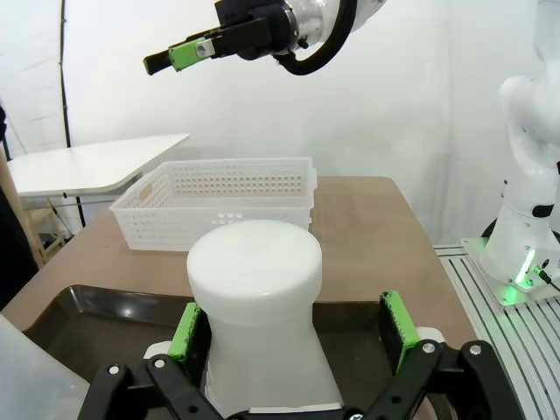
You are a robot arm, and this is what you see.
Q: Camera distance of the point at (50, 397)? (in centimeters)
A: Approx. 14.7cm
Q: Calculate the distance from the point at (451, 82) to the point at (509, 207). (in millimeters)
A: Approx. 935mm
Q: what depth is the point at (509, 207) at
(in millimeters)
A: Approx. 513mm
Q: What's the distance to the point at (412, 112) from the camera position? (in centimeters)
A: Approx. 127.2cm
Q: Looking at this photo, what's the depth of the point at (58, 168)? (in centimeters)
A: Approx. 100.3cm
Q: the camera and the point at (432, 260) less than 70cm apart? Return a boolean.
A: True
